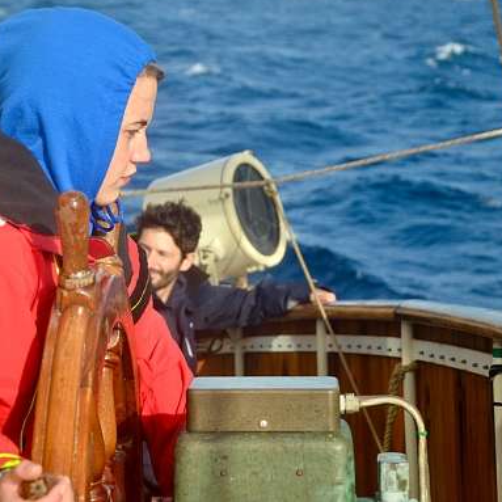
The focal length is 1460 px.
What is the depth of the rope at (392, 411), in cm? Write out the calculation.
Edge pixels: (410, 362), (383, 451)
Real size ≈ 25.7 cm
Size in pixels = sqrt((410 - 383)^2 + (451 - 362)^2) = 93 px
Depth = focal length * real size / size in pixels = 1460 * 25.7 / 93 = 403.5 cm
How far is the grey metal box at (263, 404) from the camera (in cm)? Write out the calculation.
Edge pixels: (187, 404), (340, 404)
Real size ≈ 19.1 cm
Size in pixels = 340 - 187 = 153 px
Depth = focal length * real size / size in pixels = 1460 * 19.1 / 153 = 182.3 cm
